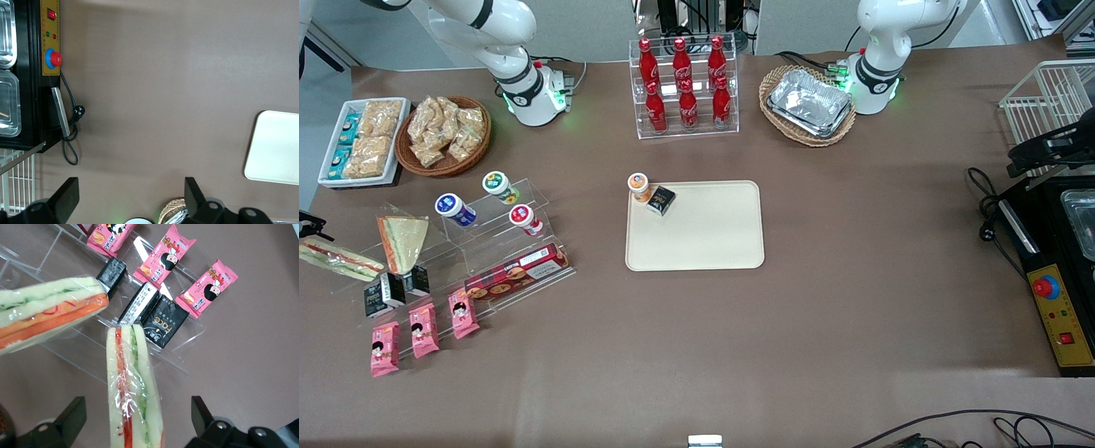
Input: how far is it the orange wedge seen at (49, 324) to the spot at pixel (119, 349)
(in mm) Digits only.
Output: 81
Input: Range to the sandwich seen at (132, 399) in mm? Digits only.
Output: 184
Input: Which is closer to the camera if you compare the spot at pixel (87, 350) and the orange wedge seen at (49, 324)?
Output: orange wedge seen at (49, 324)
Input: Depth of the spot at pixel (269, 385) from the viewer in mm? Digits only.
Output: 441
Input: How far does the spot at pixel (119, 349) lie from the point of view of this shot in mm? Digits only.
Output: 219
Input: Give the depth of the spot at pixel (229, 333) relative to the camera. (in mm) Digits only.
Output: 419
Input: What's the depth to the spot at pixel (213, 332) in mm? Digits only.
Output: 416
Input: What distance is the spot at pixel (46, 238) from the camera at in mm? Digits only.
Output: 366
